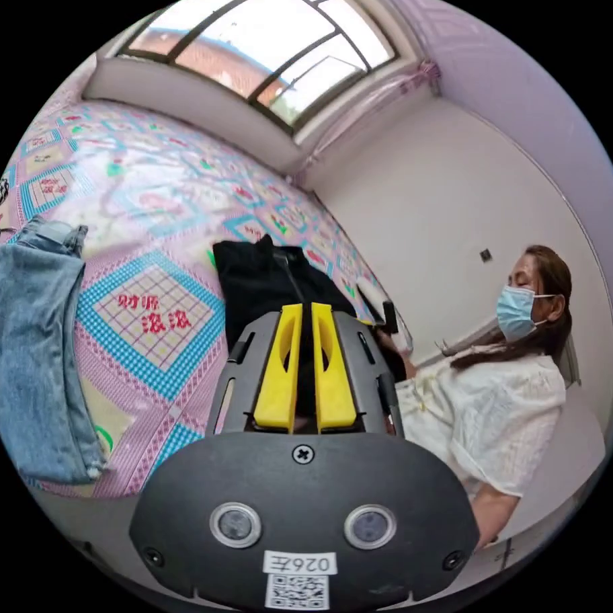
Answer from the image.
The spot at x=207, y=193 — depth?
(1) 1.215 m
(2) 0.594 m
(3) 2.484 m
(2) 0.594 m
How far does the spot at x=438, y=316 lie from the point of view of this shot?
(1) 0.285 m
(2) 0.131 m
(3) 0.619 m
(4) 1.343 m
(4) 1.343 m
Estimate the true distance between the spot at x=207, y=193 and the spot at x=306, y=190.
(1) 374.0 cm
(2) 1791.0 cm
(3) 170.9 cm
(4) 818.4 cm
(3) 170.9 cm
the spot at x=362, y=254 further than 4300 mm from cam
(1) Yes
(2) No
(2) No
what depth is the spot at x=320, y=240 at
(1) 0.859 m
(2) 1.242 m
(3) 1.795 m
(2) 1.242 m
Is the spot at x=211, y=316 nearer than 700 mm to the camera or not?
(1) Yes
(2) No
(1) Yes
